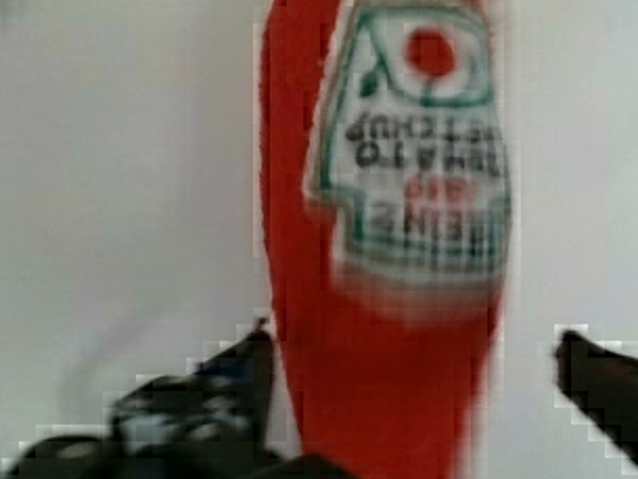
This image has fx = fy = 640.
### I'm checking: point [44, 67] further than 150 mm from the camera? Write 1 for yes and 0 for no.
1

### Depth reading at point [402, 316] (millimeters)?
About 148 mm.

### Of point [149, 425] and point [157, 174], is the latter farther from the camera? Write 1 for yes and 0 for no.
1

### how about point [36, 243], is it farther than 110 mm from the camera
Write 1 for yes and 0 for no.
1

